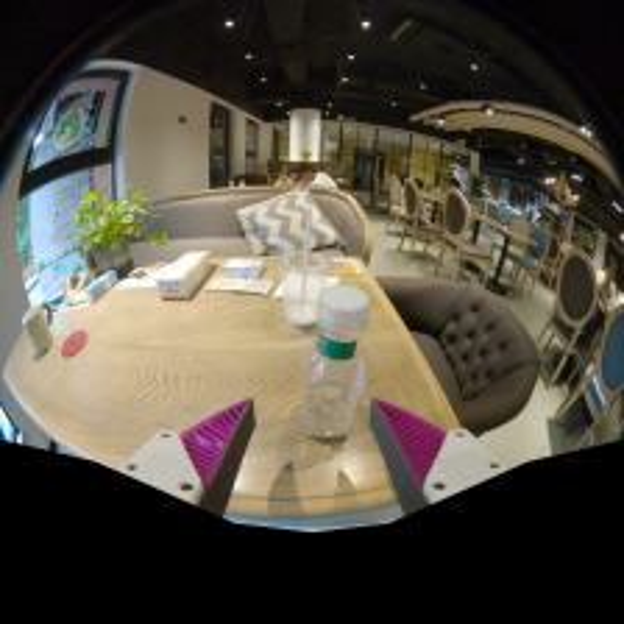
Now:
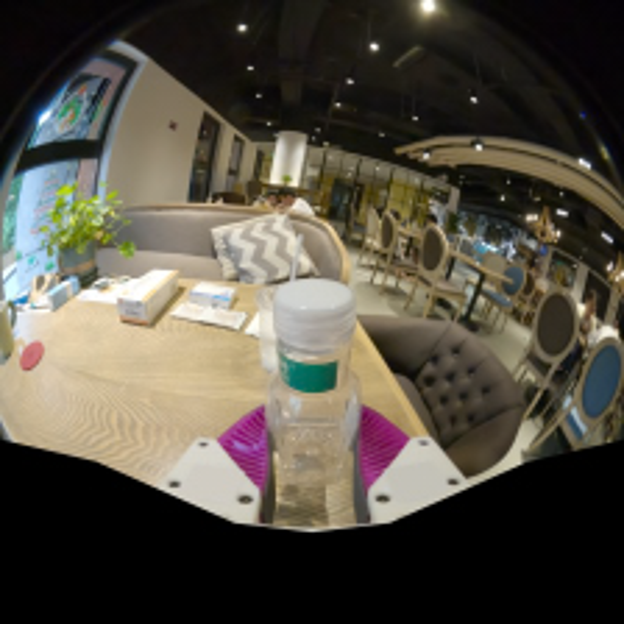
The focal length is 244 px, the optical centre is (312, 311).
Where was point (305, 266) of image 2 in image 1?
[330, 236]
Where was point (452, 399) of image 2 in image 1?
[473, 356]
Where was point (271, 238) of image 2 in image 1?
[295, 213]
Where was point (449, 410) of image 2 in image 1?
[471, 367]
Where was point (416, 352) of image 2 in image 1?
[438, 311]
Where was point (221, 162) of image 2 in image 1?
[238, 146]
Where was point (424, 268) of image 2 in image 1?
[450, 232]
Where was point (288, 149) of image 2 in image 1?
[303, 125]
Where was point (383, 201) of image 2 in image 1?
[405, 168]
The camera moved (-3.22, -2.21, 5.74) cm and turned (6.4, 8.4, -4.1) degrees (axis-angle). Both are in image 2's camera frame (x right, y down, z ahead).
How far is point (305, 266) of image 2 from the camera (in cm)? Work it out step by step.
In image 1: (330, 236)
Lens distortion: small
Corrected for the turn = (330, 236) rotated by (-6.4, -8.4, 4.1) degrees = (298, 265)
Disparity in x = 298 - 305 = -7 px, too small to triangulate
Estimated depth ≈ 126.0 cm
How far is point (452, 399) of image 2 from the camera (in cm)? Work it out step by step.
In image 1: (473, 356)
Lens distortion: too large to triangulate
Estimated depth ≈ 60.5 cm
